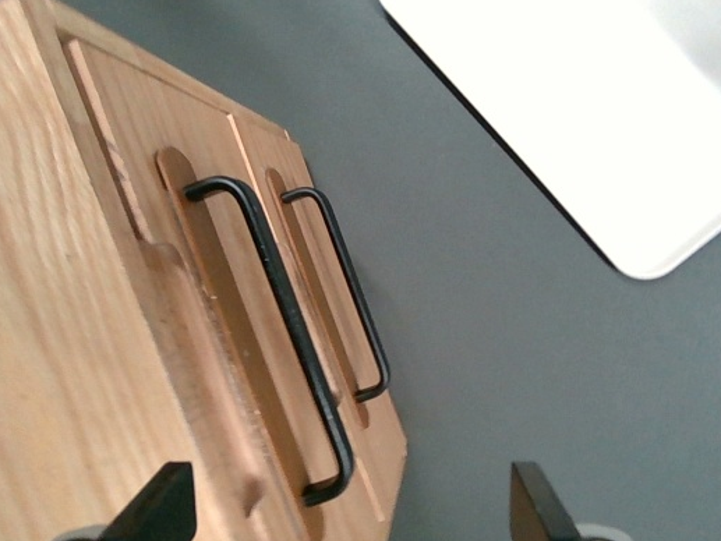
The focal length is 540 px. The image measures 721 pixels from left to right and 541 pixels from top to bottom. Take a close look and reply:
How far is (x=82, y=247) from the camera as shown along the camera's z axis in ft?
0.693

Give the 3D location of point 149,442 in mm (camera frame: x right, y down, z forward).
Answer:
(-84, 69, 215)

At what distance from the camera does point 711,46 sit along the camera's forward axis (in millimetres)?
459

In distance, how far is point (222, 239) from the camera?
282 mm

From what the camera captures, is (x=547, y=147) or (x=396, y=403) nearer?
(x=547, y=147)

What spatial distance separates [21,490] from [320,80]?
417 millimetres

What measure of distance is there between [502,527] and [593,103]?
0.426 meters

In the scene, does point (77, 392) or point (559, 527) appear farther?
point (77, 392)

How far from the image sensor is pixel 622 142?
0.480 metres

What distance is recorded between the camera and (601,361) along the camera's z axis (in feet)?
1.651

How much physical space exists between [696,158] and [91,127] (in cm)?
48.1

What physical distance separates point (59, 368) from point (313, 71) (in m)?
0.389

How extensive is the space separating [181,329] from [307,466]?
4.06 inches

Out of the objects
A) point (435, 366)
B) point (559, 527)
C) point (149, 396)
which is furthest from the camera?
point (435, 366)

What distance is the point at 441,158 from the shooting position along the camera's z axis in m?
0.512

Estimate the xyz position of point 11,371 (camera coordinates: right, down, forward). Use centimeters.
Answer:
(-14.7, 4.3, 22.9)

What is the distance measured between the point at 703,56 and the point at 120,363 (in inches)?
20.34

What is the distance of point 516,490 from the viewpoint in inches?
4.98

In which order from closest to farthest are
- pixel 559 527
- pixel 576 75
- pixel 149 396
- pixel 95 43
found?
pixel 559 527
pixel 149 396
pixel 95 43
pixel 576 75

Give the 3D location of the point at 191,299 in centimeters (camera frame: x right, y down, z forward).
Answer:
(-7.5, 1.3, 24.0)

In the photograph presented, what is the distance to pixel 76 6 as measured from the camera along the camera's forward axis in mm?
562

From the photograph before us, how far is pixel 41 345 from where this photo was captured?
0.223 meters

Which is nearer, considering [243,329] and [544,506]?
[544,506]
